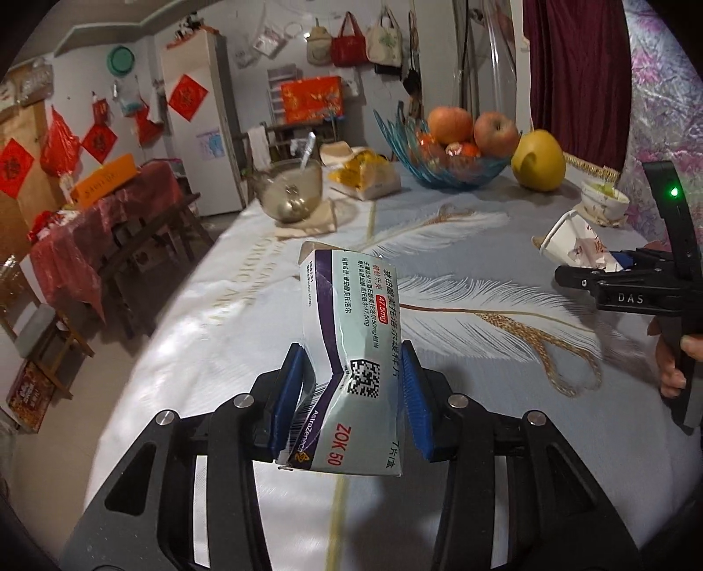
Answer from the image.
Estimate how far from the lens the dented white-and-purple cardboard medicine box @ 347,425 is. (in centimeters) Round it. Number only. 9
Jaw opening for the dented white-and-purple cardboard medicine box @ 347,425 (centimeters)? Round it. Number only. 4
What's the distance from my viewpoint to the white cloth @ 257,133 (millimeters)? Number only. 1720
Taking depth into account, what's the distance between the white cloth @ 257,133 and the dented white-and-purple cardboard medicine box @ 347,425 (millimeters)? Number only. 2127
